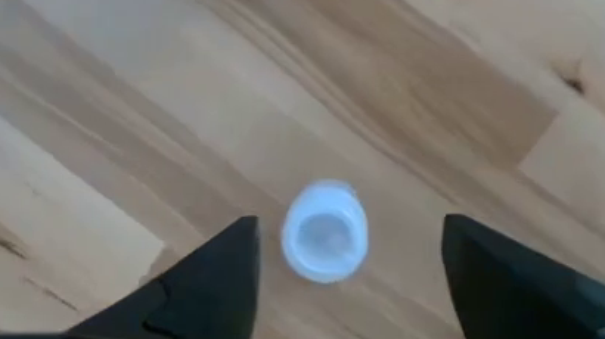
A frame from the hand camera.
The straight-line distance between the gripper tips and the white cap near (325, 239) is 125 mm.
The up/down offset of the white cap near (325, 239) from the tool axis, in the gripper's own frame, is 65 mm down.
